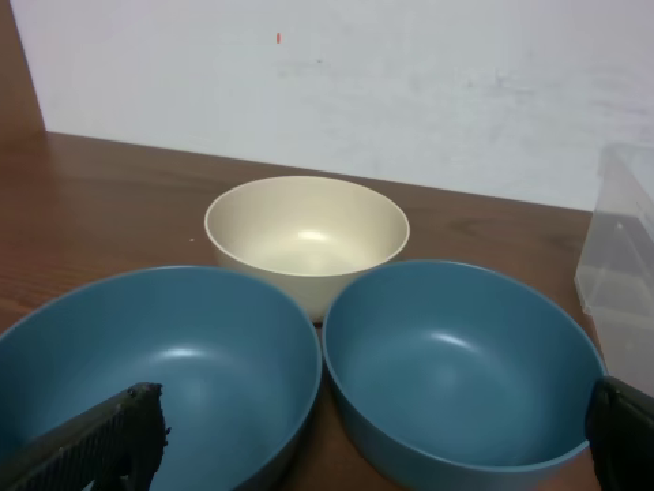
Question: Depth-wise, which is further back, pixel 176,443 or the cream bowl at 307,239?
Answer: cream bowl at 307,239

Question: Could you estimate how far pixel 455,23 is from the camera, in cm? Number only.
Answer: 49.3

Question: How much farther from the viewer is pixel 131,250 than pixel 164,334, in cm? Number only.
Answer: 12.0

